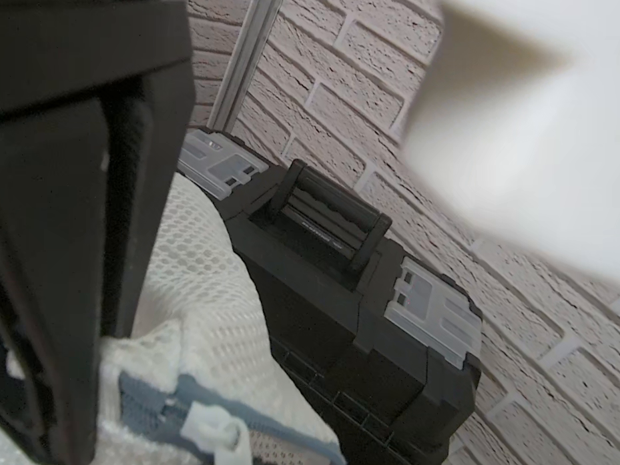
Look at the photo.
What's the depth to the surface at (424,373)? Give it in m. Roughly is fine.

0.42 m

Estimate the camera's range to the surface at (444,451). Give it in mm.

450 mm

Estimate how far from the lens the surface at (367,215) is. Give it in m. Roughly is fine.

0.49 m

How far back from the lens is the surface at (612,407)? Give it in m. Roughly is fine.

0.52 m

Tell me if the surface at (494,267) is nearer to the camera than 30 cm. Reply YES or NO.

NO

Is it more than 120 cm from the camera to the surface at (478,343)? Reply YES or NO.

NO

